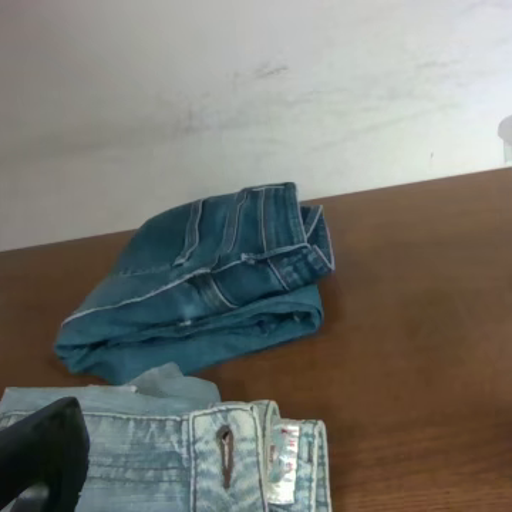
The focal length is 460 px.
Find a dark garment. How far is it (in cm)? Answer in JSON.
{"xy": [206, 296], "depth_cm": 36.6}
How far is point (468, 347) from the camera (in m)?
0.34
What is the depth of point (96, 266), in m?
0.57
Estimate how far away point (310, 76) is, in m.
0.56
